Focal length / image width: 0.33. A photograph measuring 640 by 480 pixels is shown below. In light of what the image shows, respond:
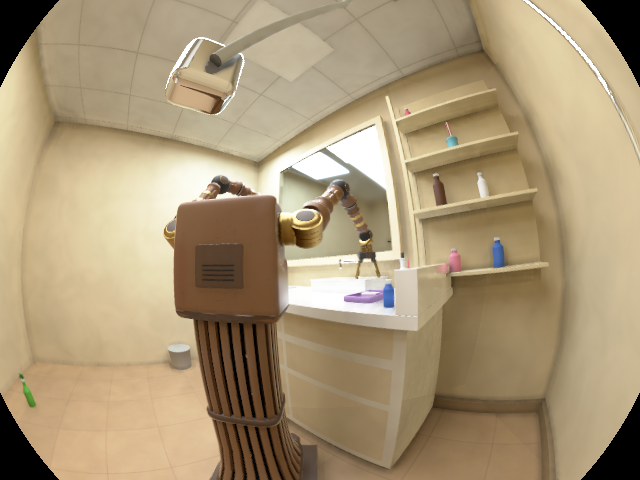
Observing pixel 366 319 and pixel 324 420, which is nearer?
pixel 366 319

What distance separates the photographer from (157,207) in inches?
73.88

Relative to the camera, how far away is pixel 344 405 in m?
0.79

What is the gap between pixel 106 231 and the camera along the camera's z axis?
141.1cm

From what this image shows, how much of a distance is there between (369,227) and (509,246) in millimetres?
981

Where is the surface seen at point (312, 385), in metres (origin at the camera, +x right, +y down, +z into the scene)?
(-0.039, 0.765, 0.944)

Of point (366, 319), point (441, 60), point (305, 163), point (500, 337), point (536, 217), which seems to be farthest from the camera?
point (305, 163)

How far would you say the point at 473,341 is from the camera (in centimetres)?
98.7

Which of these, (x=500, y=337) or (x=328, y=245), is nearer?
(x=500, y=337)

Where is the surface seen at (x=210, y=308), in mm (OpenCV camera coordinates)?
(-298, 186, 509)

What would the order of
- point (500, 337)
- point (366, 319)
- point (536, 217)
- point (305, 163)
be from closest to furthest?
point (366, 319) < point (536, 217) < point (500, 337) < point (305, 163)

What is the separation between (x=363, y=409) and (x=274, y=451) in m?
0.44

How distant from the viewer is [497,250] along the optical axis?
0.84 m

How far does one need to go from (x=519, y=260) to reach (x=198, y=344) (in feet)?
4.88

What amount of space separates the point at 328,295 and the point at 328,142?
1388 mm

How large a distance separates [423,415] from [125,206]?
10.227 ft

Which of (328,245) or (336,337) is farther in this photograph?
(328,245)

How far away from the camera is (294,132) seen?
2304 mm

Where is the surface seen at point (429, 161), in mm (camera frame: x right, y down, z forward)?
(662, -475, 1116)

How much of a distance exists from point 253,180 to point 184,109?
144.1 centimetres

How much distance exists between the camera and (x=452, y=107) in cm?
97.0

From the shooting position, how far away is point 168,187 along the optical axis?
78.03 inches

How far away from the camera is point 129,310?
1.50m
